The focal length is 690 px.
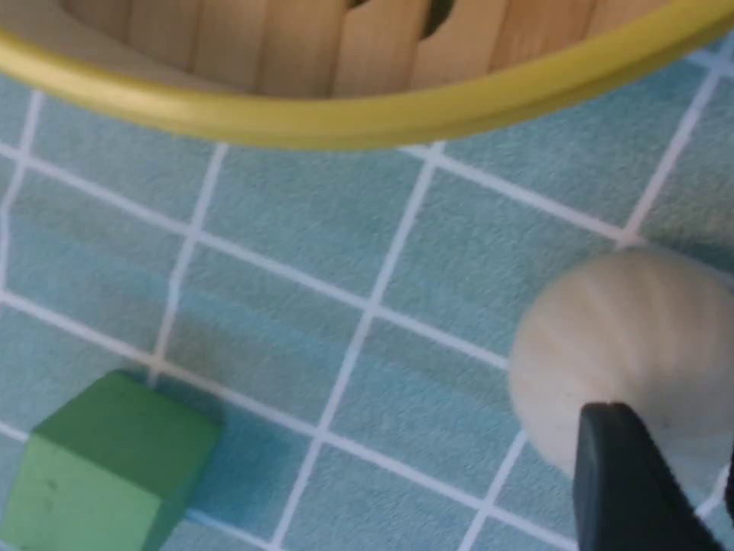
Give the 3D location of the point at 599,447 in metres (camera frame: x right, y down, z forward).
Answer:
(0.032, 0.024, 0.094)

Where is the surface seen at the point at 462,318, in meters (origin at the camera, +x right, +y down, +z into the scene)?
(0.025, 0.011, 0.181)

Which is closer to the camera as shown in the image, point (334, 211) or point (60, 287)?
point (334, 211)

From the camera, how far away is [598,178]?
0.165 meters

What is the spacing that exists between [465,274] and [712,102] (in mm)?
70

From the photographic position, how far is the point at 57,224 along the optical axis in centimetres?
20.0

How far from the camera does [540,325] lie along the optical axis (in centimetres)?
14.3

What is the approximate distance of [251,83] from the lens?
136 mm

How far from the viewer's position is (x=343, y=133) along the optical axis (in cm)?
10.0

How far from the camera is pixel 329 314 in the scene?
19.0 cm

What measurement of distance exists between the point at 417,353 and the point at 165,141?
8.7 cm

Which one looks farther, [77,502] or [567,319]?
[77,502]

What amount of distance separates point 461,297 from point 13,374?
13.9cm

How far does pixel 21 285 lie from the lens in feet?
0.684

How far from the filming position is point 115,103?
105 mm

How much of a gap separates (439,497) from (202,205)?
4.11 inches
